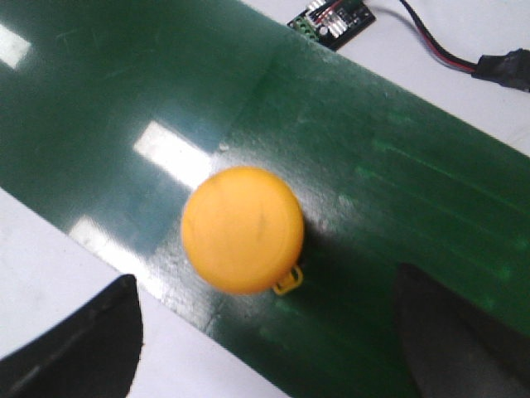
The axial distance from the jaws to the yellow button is 0.02 meters.
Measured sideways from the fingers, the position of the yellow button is 0.01 meters left.
